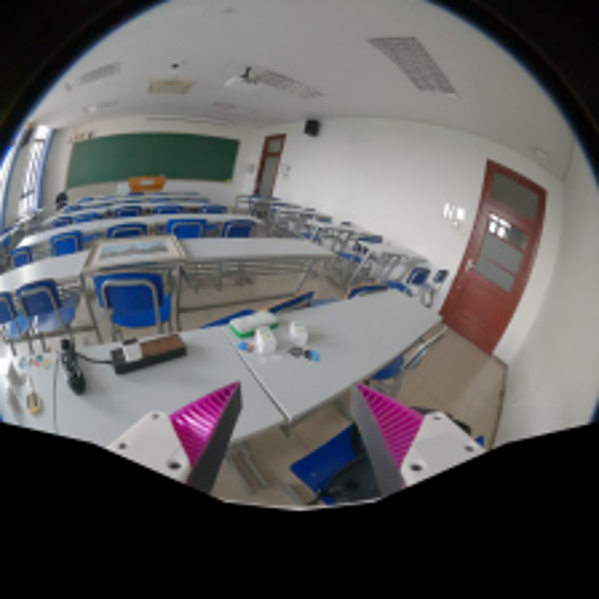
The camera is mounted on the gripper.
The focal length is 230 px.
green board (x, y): [148, 159]
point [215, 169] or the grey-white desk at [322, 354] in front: grey-white desk at [322, 354]
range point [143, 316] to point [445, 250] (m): 3.8
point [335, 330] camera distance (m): 0.9
